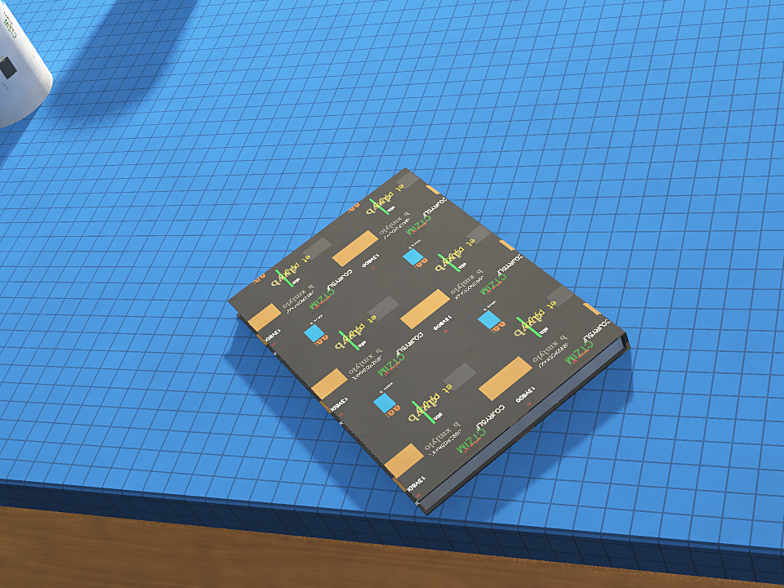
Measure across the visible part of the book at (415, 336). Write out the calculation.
True size ~ 12.8 cm
Opposite edges: (332, 415), (511, 246)
Size in pixels = sqrt((511 - 332)**2 + (415 - 246)**2) = 246 px
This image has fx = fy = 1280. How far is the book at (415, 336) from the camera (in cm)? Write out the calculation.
Depth = focal length * true size / size in pixels = 1280 * 12.8 / 246 = 66.6 cm
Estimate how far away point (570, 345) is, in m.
0.607
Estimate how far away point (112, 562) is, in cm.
152.1
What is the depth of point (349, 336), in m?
0.656
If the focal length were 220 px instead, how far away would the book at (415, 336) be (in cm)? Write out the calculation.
Depth = focal length * true size / size in pixels = 220 * 12.8 / 246 = 11.4 cm
